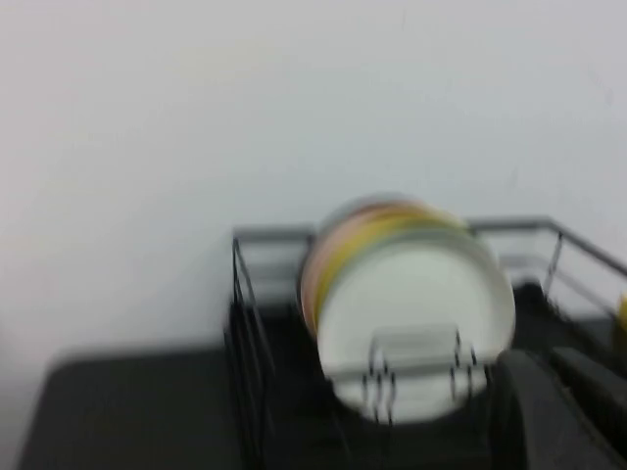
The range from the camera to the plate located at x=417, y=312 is 61 cm.
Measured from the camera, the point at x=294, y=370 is 66 cm away.
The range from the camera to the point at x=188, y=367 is 69 cm.
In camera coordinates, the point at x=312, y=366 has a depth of 67 cm.
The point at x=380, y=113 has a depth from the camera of 65 cm.
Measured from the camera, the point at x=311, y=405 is 62 cm away.
